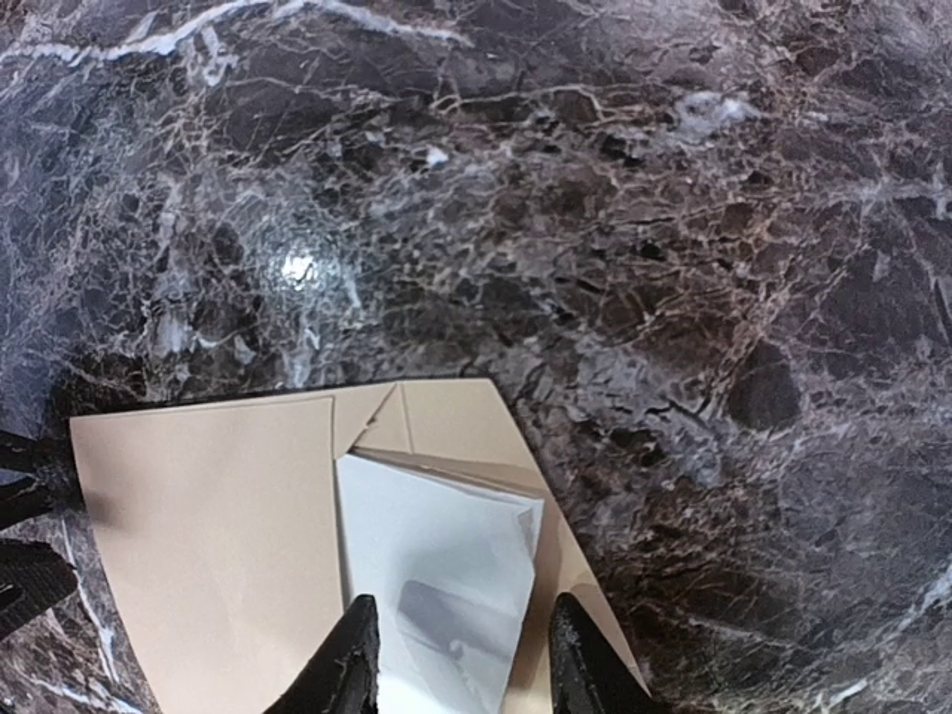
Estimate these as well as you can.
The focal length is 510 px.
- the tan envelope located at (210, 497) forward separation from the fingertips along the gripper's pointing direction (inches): 1.0
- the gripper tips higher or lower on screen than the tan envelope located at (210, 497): lower
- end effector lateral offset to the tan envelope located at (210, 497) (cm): 6.3 to the left
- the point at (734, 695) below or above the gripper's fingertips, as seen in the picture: below
